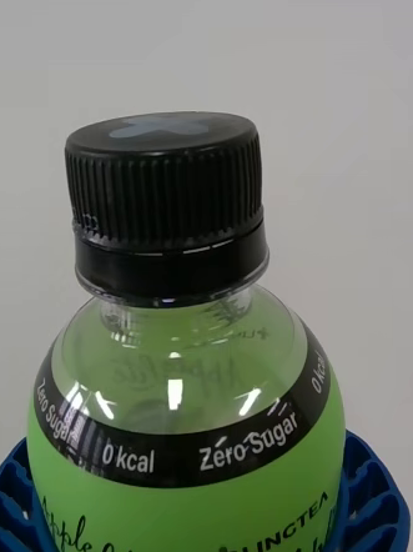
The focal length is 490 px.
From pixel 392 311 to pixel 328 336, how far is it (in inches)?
1.28

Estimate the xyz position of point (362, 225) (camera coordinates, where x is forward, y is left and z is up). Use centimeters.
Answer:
(23.1, -7.2, 2.4)

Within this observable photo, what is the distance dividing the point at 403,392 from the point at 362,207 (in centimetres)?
9.9

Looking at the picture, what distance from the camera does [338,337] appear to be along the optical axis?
0.812ft

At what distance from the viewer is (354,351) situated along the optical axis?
0.249m

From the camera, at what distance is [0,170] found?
226 millimetres

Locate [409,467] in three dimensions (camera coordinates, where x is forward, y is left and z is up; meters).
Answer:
(0.271, -0.110, -0.104)

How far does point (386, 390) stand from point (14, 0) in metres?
0.255

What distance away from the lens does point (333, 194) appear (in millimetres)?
229

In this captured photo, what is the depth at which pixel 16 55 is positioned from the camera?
0.211 m

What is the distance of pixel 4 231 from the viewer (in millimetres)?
235

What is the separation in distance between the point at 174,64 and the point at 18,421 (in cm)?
20.5

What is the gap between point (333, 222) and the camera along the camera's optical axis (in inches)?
9.10

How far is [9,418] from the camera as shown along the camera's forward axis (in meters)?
0.270

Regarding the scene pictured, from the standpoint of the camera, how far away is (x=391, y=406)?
0.258 m

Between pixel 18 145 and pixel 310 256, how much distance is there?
0.146 m

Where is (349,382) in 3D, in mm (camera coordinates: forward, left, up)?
(256, -73, -55)
